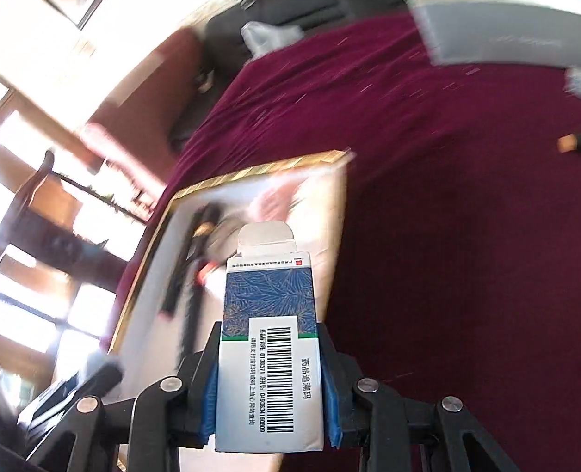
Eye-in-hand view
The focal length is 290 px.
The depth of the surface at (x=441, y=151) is 22.9 cm.
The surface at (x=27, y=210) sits 46.8 cm from the camera.
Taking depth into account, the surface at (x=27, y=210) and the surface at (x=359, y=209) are 72.0 cm apart.
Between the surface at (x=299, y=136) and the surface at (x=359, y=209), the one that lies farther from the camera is the surface at (x=299, y=136).
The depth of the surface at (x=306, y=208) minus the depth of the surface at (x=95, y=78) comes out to -150.9 cm.
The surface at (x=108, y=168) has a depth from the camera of 121.1 cm.
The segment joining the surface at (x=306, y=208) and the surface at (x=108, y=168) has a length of 138.2 cm.
